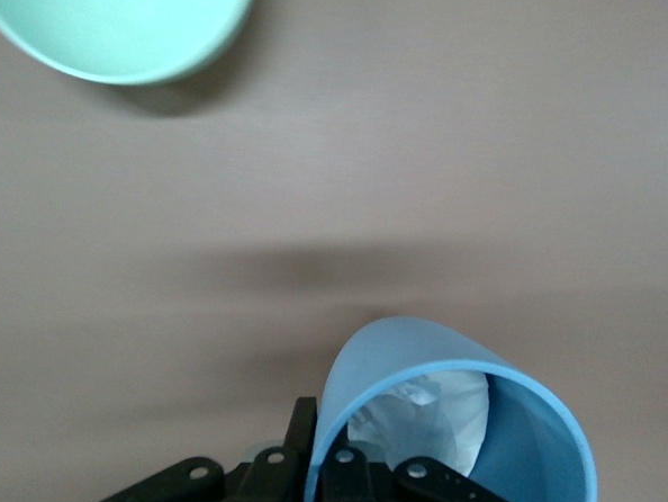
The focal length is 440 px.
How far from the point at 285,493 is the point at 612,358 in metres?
0.30

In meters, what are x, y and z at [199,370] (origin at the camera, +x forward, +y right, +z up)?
(0.292, -0.090, -0.080)

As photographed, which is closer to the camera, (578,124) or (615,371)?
(578,124)

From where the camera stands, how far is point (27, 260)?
0.907ft

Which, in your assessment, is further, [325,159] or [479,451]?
[325,159]

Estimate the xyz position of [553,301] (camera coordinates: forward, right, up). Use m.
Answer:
(0.300, 0.155, -0.035)

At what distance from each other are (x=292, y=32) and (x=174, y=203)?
0.13m

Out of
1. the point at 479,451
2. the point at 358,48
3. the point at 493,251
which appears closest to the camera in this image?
the point at 479,451

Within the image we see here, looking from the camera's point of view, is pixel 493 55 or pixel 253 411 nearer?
pixel 493 55

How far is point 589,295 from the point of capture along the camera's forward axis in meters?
0.30

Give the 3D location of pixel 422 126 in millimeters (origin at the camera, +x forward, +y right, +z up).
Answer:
(278, 57, 79)

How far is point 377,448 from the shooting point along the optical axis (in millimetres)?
156

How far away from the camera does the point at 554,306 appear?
11.82 inches

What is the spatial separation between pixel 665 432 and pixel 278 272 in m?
0.32

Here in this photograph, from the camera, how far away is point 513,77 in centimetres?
27.7

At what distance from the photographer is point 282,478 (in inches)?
4.24

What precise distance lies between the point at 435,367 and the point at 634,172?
0.841ft

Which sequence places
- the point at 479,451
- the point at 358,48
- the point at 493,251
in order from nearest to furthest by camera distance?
the point at 479,451, the point at 358,48, the point at 493,251

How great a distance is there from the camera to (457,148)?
0.28 metres

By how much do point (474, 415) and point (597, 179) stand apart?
0.20 m

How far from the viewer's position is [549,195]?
0.29 metres

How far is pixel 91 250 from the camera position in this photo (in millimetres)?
278

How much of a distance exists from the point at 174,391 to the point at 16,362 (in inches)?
3.99
